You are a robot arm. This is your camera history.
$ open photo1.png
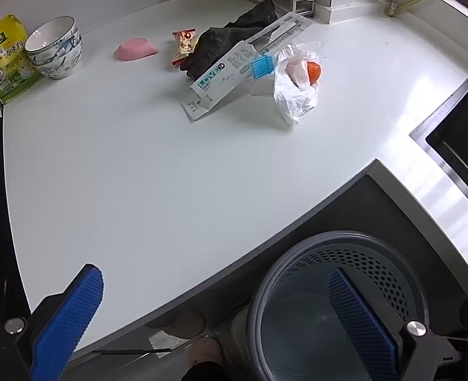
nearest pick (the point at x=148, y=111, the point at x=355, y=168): point at x=355, y=168
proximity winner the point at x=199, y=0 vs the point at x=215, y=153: point at x=215, y=153
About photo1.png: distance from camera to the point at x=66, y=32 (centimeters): 40
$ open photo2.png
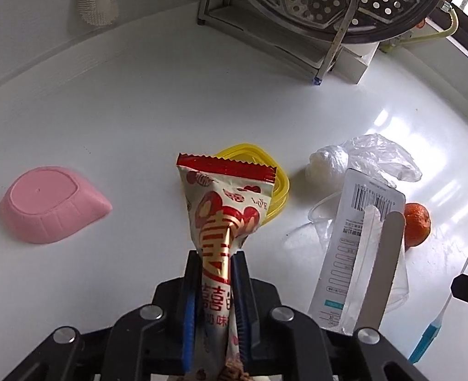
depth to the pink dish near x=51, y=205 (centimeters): 16
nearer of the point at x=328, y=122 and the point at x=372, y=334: point at x=372, y=334
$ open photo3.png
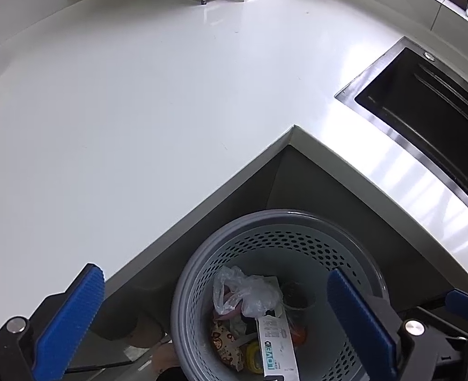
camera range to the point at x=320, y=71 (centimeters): 41
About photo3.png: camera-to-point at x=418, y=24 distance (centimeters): 54
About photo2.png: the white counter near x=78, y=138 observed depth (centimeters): 23
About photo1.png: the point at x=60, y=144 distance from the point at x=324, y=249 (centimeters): 43
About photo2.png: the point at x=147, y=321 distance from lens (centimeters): 7
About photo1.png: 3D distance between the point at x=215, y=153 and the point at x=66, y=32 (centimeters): 38
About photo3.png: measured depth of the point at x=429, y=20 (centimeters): 51
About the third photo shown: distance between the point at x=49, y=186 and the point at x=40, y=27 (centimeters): 47
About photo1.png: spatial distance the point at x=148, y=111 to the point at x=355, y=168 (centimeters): 31
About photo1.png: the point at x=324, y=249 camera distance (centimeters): 39
